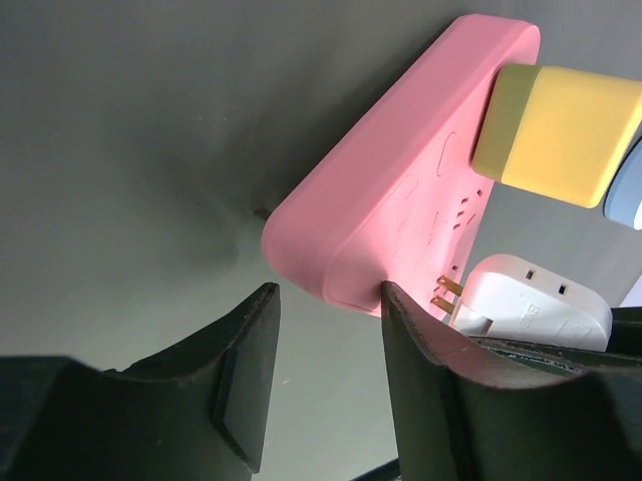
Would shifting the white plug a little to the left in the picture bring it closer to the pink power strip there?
Yes

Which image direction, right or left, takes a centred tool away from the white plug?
Left

